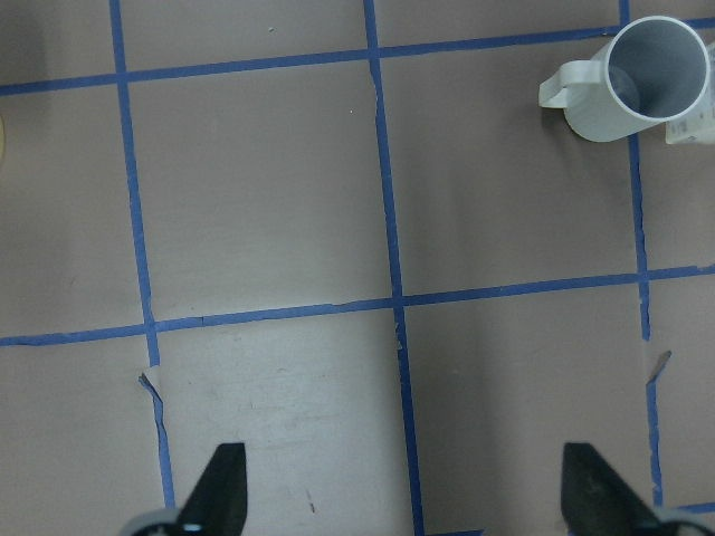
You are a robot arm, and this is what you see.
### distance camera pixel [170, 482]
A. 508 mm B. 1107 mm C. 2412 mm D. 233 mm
A

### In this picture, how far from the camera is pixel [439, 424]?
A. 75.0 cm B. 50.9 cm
B

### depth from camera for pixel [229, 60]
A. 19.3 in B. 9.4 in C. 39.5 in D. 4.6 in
A

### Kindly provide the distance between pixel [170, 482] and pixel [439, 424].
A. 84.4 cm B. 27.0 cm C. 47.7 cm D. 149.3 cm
B

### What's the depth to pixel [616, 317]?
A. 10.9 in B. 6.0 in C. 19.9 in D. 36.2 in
C

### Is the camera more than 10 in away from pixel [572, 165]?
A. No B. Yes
B

